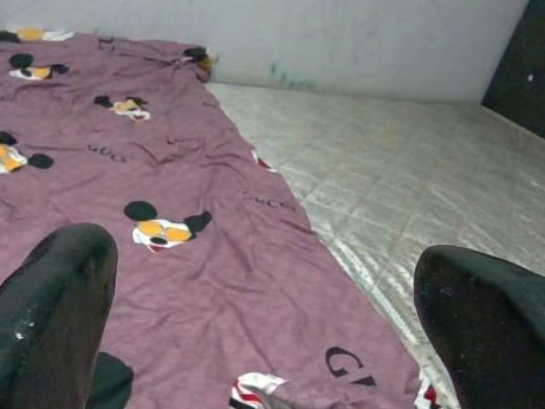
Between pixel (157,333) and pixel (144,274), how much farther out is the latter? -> That's about 88 mm.
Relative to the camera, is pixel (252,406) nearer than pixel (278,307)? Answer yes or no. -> Yes
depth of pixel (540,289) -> Roughly 77 mm.
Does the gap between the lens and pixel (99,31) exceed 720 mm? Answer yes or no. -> Yes
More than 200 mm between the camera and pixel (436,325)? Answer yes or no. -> No
